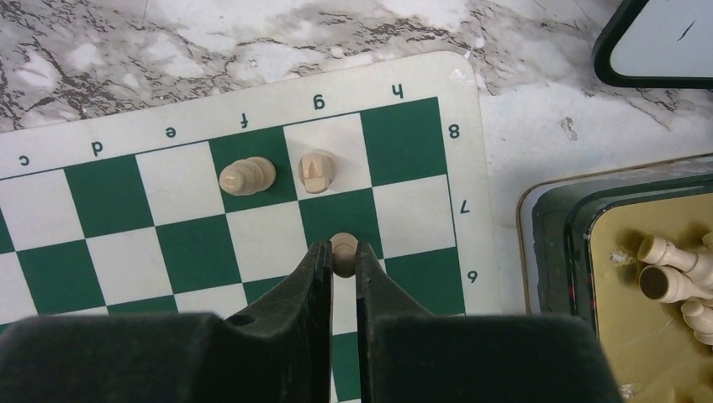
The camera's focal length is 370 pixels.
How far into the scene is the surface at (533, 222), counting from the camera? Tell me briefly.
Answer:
The camera is 169 millimeters from the surface at (533, 222).
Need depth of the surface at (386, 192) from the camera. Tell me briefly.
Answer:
It's 180 millimeters away.
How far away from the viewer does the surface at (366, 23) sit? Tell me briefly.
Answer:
That's 167 millimeters.
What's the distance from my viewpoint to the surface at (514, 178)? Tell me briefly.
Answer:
Roughly 179 millimeters from the viewpoint.
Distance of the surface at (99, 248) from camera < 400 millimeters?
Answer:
yes
